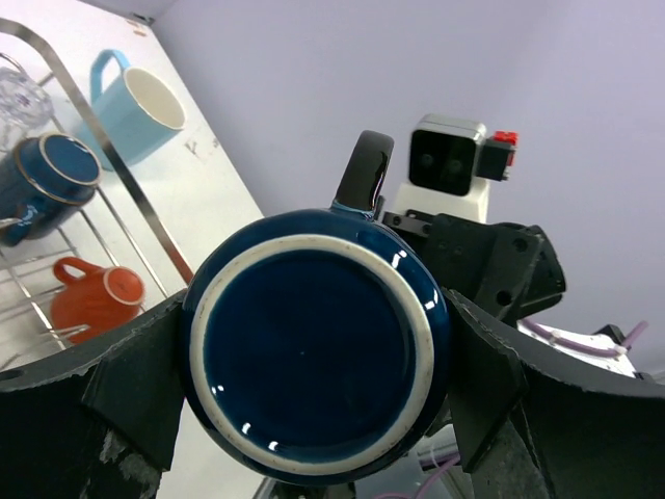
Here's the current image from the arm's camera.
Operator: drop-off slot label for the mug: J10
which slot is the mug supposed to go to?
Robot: Slot J10
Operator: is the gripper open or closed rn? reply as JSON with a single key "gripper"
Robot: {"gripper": "closed on an object"}
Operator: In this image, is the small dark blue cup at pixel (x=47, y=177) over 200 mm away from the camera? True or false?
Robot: true
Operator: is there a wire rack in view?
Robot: Yes, there's a wire rack on the left side.
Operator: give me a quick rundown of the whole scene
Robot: A gripper with dark fingers is holding a glossy navy mug with its base facing the camera. On the left, a metal wire rack holds a few cups, with a light blue mug beyond it on a white surface. Another piece of robot hardware with a camera-like unit is on the right, in front of a plain pale wall.
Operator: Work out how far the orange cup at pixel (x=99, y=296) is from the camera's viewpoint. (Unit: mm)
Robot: about 324 mm
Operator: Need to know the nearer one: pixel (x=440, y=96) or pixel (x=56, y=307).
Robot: pixel (x=56, y=307)
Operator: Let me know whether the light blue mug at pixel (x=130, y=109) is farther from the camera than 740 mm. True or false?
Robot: false
